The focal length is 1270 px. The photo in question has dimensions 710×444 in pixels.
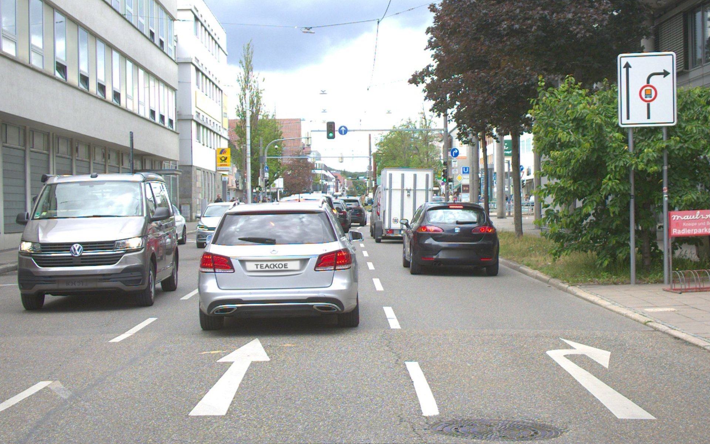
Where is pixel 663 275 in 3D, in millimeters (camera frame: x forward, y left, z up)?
(21099, -5128, -888)

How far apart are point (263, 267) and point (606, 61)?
15.9 m

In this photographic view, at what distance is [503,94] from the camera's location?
1412 inches

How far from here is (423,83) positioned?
48038 mm

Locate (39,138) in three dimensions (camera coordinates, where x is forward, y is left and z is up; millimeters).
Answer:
(41510, 10336, 2731)

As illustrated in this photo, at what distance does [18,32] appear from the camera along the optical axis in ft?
119

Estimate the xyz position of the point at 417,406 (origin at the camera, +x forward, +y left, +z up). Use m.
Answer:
(9.11, -0.45, -1.31)

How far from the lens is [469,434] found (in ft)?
27.2

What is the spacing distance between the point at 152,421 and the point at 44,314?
31.4 feet

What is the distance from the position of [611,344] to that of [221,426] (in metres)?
6.15

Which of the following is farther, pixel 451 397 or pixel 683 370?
pixel 683 370

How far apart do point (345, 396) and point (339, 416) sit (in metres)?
0.88

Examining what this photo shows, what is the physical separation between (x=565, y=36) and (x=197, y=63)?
5438 centimetres

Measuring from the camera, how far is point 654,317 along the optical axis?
16.0 metres

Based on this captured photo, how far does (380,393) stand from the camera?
32.1ft

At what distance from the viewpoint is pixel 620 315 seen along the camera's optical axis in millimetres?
16673

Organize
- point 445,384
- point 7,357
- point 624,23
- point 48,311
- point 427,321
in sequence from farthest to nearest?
1. point 624,23
2. point 48,311
3. point 427,321
4. point 7,357
5. point 445,384

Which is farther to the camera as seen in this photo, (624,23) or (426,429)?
(624,23)

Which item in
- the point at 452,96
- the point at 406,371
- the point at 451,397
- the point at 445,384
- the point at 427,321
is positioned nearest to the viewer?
the point at 451,397

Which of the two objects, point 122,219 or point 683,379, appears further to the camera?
point 122,219

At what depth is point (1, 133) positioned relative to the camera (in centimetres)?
3726

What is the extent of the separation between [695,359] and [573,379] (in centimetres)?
203

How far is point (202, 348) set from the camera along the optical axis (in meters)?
13.1
